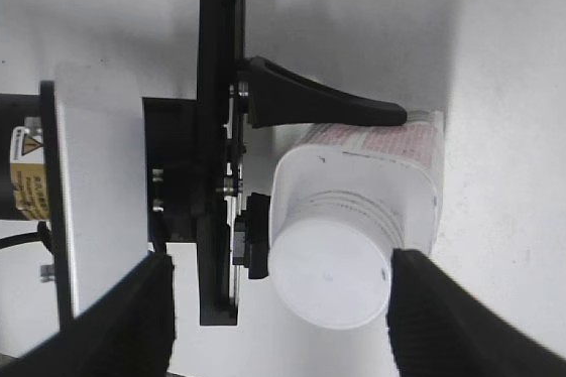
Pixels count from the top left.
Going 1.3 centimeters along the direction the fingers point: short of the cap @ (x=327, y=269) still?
yes
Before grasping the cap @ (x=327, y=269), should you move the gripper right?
yes
